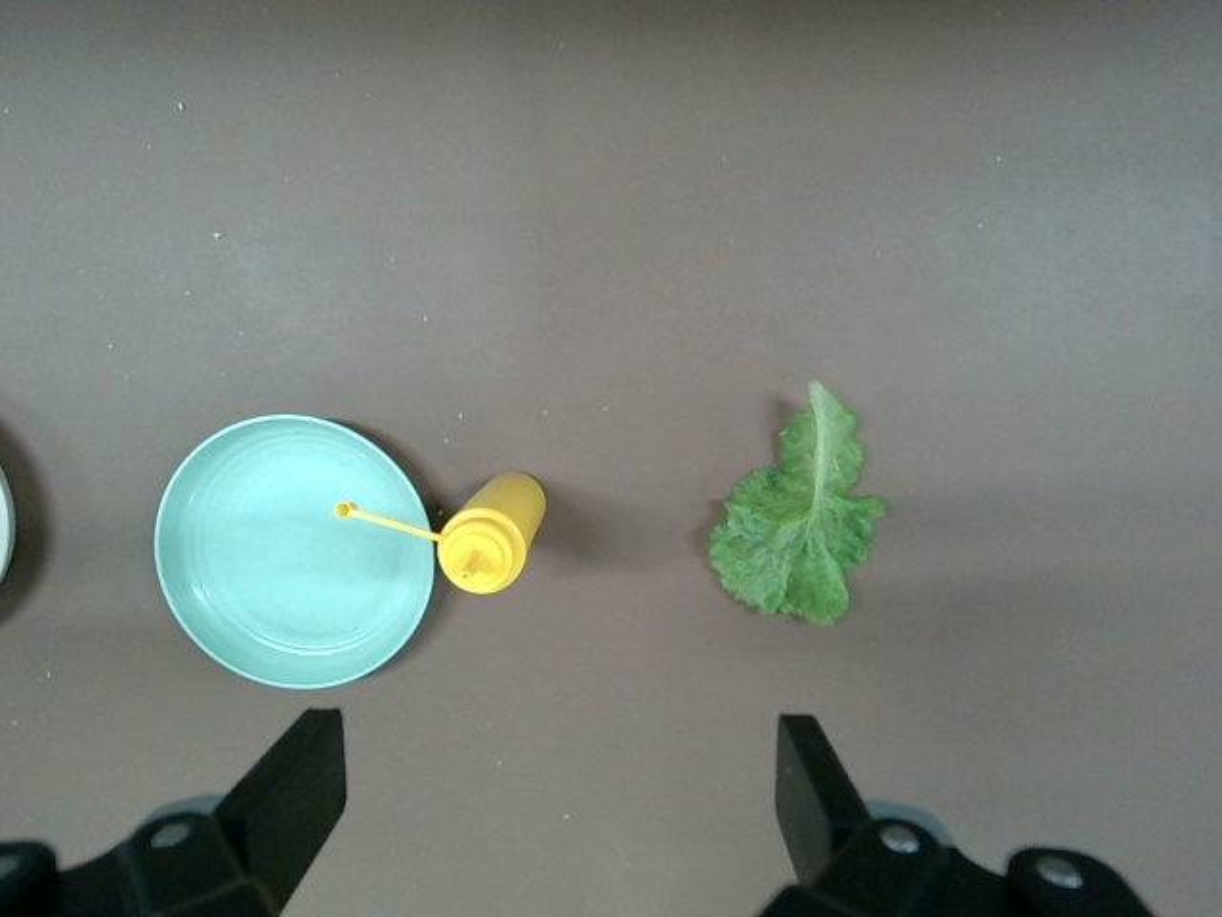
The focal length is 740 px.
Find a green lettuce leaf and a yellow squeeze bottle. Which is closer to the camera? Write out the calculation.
Green lettuce leaf: at (787, 545), depth ≈ 52.1 cm
Yellow squeeze bottle: at (489, 533), depth ≈ 38.9 cm
Compare the depths: 38.9 < 52.1
Closer: yellow squeeze bottle
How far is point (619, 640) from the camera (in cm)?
55.1
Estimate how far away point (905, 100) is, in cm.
49.9
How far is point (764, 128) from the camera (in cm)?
50.2
